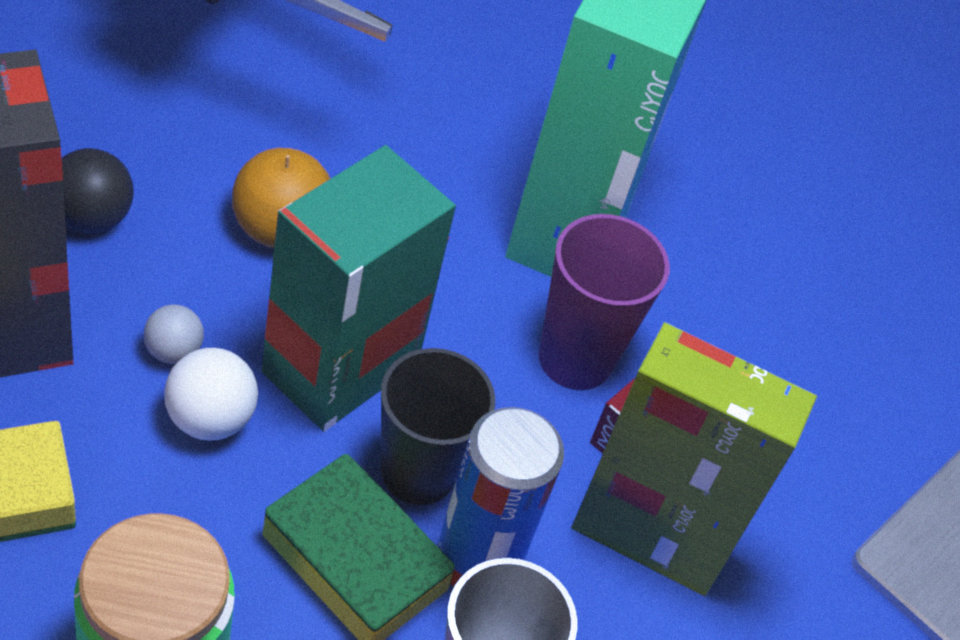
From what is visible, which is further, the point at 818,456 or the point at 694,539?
the point at 818,456

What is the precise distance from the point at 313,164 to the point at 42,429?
0.26m

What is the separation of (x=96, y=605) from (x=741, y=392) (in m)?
0.36

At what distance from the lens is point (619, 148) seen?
1.00m

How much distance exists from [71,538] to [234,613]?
10.7cm

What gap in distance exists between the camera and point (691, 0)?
0.97 m

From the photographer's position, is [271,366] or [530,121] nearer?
[271,366]

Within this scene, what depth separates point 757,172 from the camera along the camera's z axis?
1216 mm

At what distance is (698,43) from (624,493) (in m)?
0.49

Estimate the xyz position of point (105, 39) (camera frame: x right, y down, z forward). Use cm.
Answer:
(-27.9, -20.9, 118.5)

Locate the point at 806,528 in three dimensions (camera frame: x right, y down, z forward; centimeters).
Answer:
(21.1, 13.5, 103.0)

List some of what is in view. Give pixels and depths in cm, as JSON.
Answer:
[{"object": "cup", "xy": [589, 320], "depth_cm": 99.2}, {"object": "box", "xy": [353, 283], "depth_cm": 89.4}]

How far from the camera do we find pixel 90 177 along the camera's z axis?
1.03 metres

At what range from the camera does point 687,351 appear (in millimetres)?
875

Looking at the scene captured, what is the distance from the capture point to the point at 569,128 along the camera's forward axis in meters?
1.01

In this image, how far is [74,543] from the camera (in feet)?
3.07

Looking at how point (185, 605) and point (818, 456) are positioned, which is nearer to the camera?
point (185, 605)

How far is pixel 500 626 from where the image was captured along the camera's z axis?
2.944 ft
